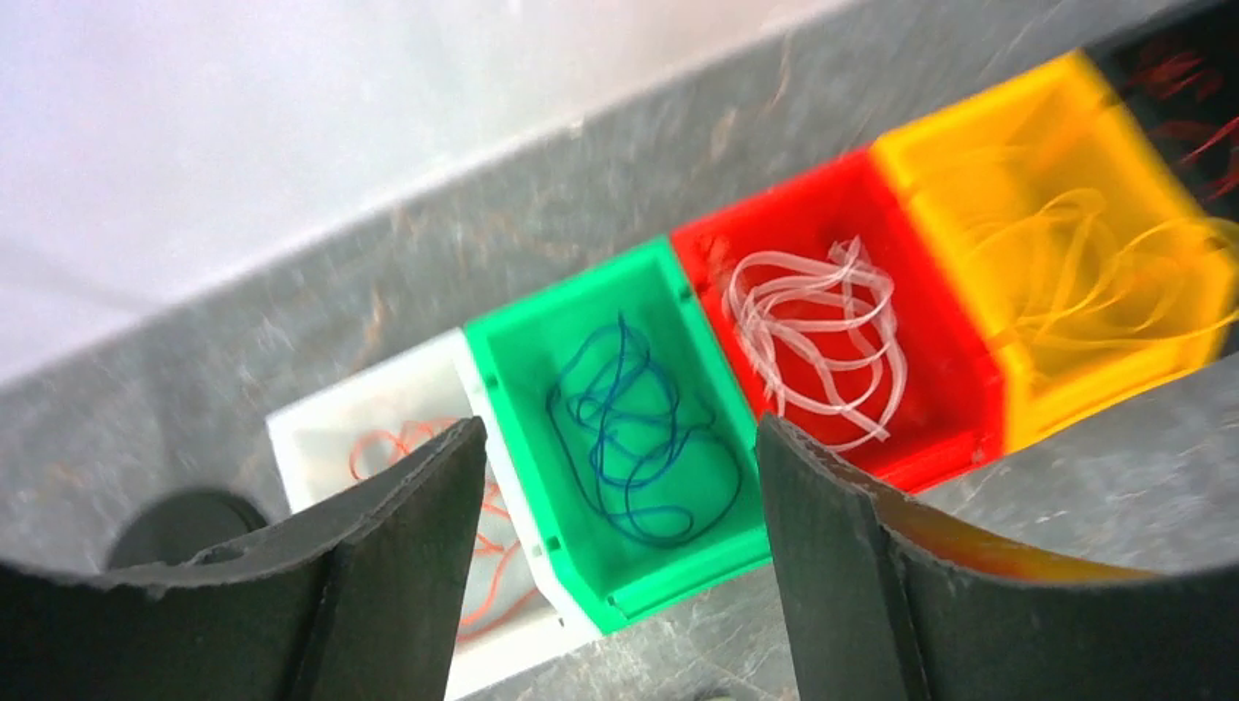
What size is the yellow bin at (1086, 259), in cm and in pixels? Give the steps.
Actual span: about 18.1 cm
Edge pixels: (1000, 85), (1138, 392)
Span in the image = sqrt((1138 - 1000)^2 + (392 - 85)^2) = 337 px
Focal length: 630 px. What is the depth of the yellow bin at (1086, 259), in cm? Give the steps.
Depth = focal length * actual span / span in the image = 630 * 18.1 / 337 = 33.8 cm
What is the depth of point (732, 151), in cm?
43.1
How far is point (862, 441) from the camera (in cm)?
37.3
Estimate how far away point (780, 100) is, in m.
0.43
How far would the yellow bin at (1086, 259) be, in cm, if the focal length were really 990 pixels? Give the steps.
Depth = focal length * actual span / span in the image = 990 * 18.1 / 337 = 53.2 cm
